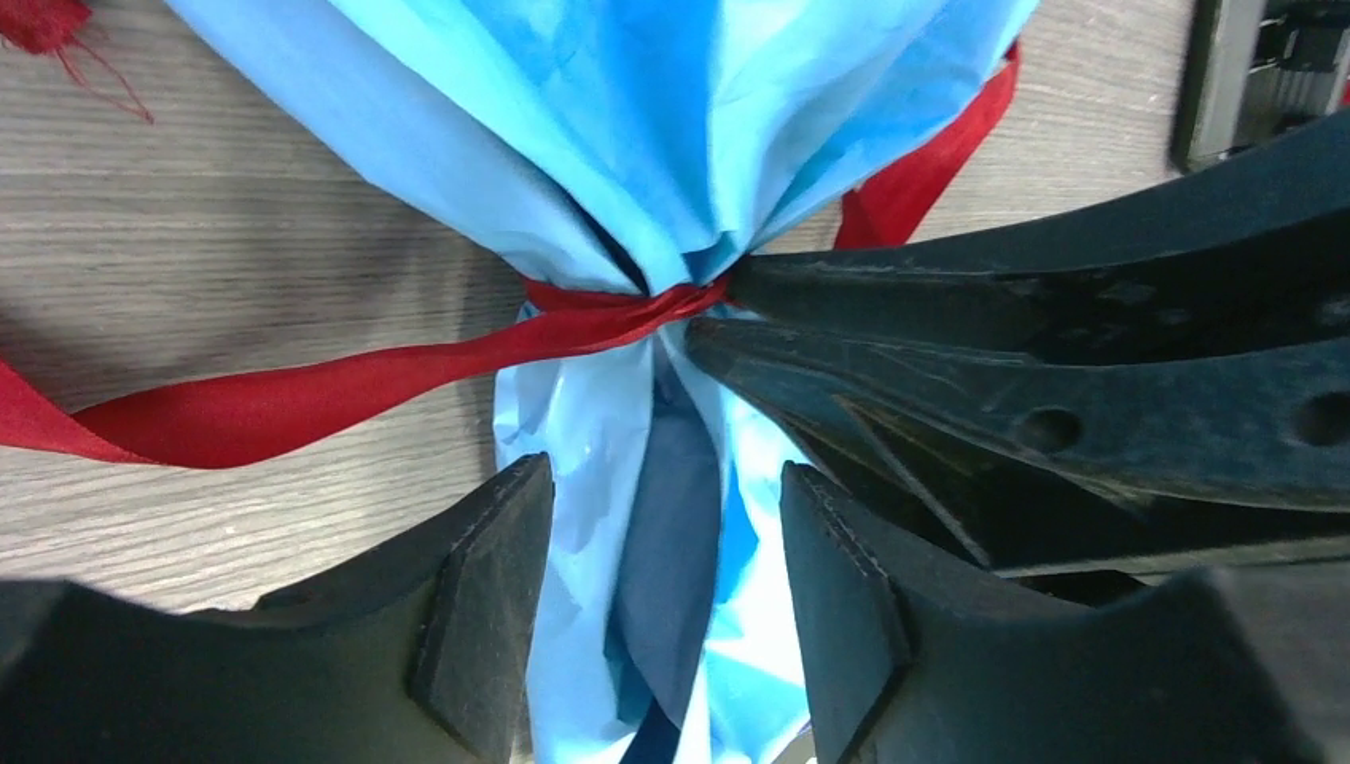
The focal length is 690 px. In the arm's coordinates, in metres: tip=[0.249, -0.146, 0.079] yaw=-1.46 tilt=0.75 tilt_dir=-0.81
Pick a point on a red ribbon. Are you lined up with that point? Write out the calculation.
Red ribbon: pixel (231, 420)
Where the gripper would land if it went straight down: (613, 433)
Error right in the picture ~ -0.072 m
Error up in the picture ~ 0.010 m
Picture right, in the arm's axes = (cos(yaw), sin(yaw)) = (cos(-1.46), sin(-1.46)) = (0.111, -0.994)
Picture up, in the arm's axes = (-sin(yaw), cos(yaw)) = (0.994, 0.111)
Move = error right * picture right + error up * picture up = -0.072 * (0.111, -0.994) + 0.010 * (0.994, 0.111) = (0.002, 0.073) m
Target = tip + move = (0.249, -0.146) + (0.002, 0.073) = (0.251, -0.073) m
Length of the move = sqrt(0.002**2 + 0.073**2) = 0.073 m
Lined up (within 0.02 m)? 0.073 >= 0.02, so no
